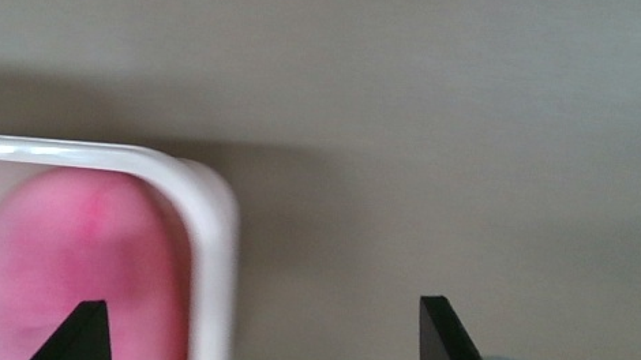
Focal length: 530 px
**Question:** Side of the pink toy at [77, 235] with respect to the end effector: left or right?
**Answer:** left

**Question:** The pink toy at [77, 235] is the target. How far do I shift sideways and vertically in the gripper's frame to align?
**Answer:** 4.6 inches to the left, 1.0 inches down

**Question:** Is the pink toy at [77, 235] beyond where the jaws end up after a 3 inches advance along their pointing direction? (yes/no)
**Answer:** yes

